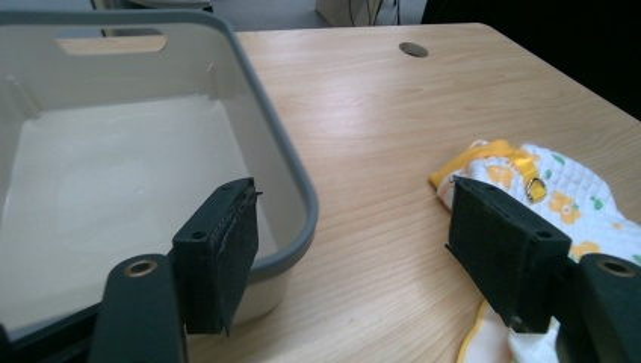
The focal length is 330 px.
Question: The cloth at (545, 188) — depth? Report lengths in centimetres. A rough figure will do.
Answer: Close to 29 centimetres.

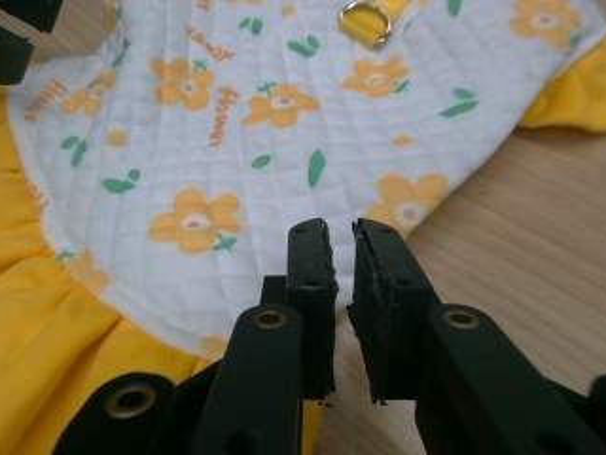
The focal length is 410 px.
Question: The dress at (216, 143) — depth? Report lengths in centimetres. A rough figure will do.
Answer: Close to 16 centimetres.

